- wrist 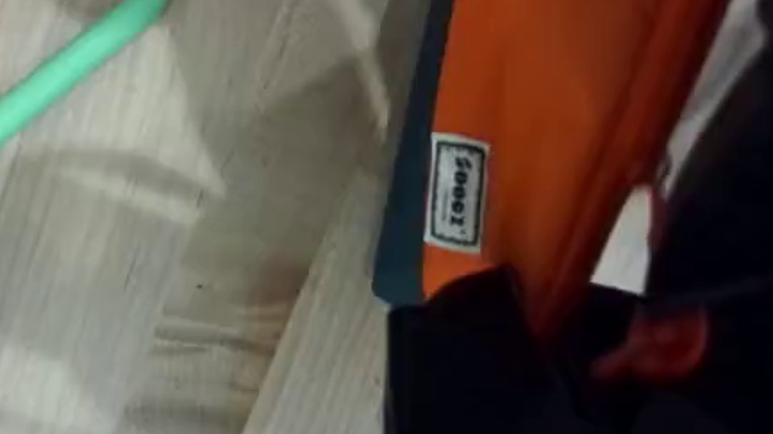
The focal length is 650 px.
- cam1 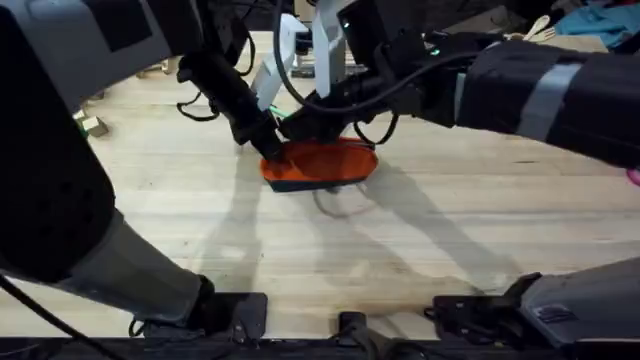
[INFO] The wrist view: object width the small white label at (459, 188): 0.7 inches.
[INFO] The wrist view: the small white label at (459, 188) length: 1.4 inches.
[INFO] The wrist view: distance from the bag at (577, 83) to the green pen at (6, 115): 6.5 inches.
